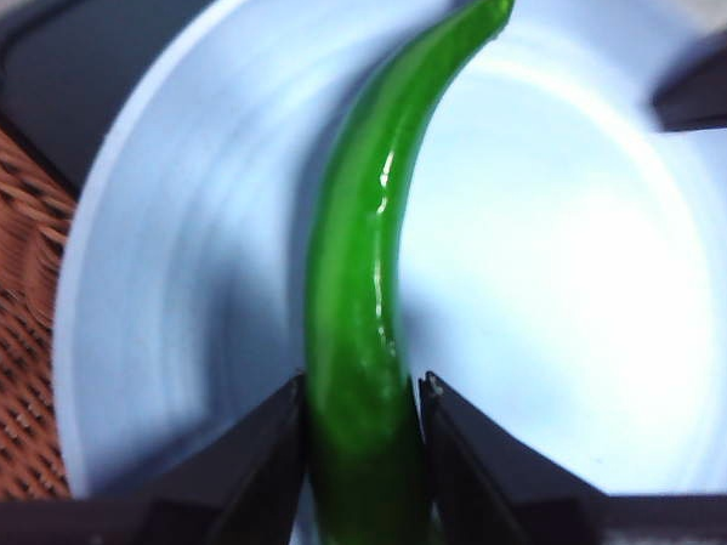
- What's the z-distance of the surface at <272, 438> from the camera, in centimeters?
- approximately 9.8 cm
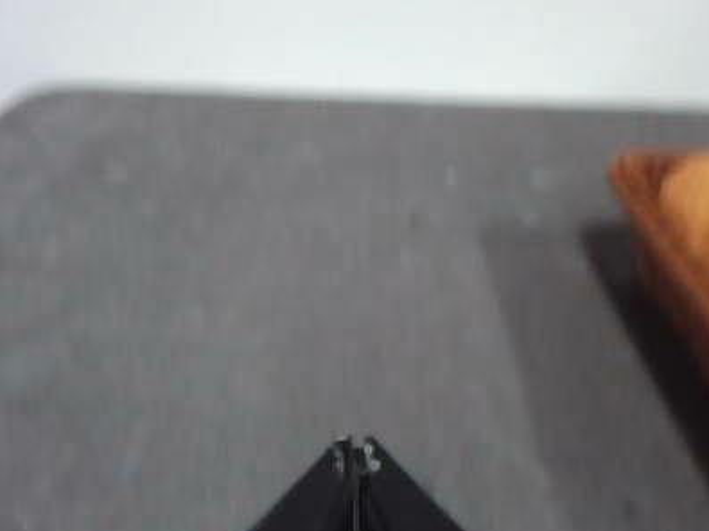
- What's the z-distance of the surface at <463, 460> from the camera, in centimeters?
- approximately 31.3 cm
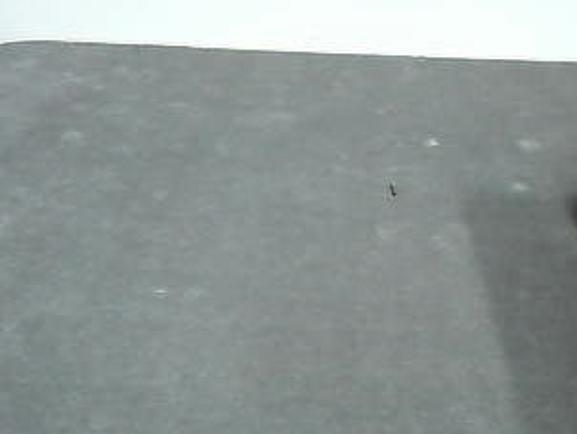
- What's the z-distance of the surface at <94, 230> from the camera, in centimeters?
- approximately 45.0 cm
